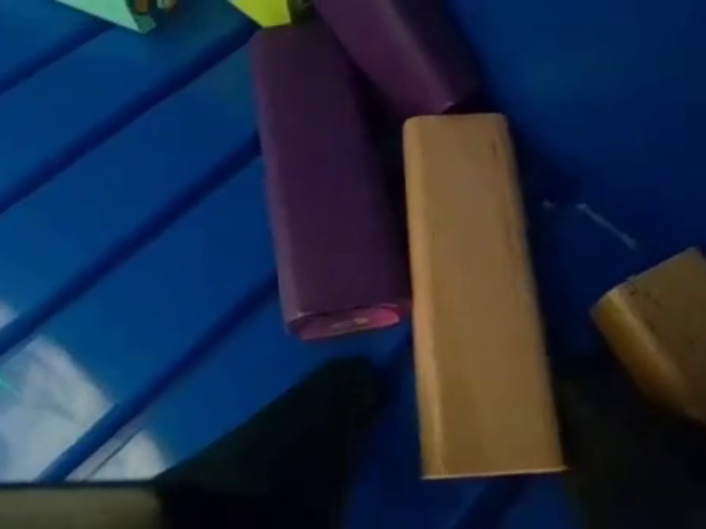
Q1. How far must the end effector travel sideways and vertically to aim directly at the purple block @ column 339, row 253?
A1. Left: 2.3 centimetres; up: 2.7 centimetres.

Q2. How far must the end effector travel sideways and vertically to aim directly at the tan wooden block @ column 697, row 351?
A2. Right: 4.0 centimetres; up: 1.4 centimetres.

